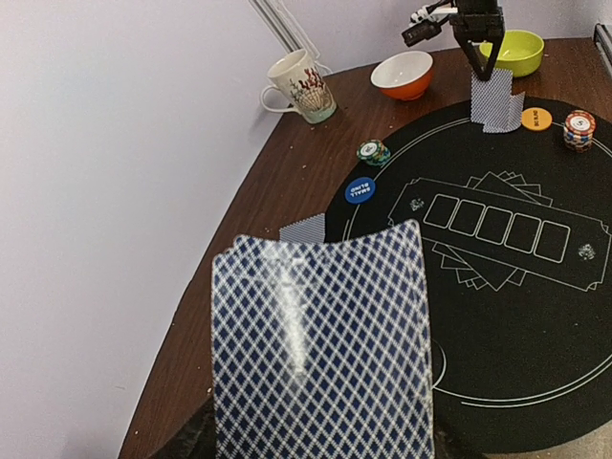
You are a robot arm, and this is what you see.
[request] Pick the farther one: pixel (314,422) or pixel (548,179).
[reply] pixel (548,179)
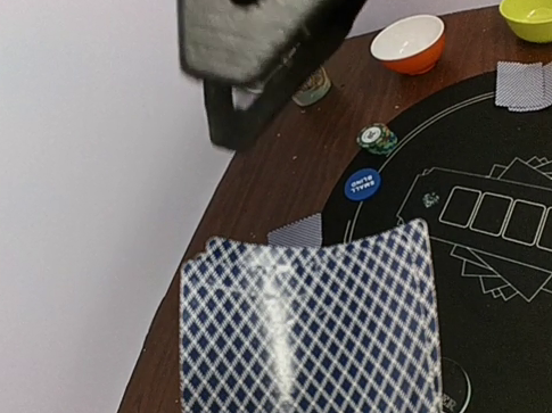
[request] Pick the farther one: pixel (120,138) or pixel (302,13).
[reply] pixel (120,138)
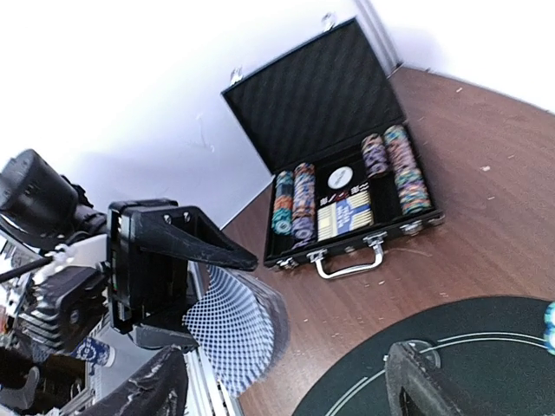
[request] Pick the farther one: pixel (257,286) or pixel (379,79).
[reply] pixel (379,79)
